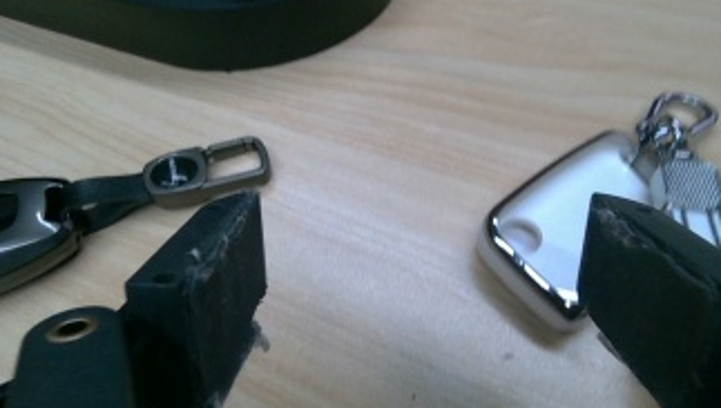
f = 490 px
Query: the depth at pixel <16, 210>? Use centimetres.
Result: 15.7 cm.
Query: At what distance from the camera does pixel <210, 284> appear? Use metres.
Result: 0.074 m.
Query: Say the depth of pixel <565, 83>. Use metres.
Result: 0.196 m.
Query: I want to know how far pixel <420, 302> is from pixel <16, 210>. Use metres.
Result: 0.130 m.
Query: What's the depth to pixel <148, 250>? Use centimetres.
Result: 16.4 cm.
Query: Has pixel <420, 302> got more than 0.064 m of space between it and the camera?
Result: Yes.
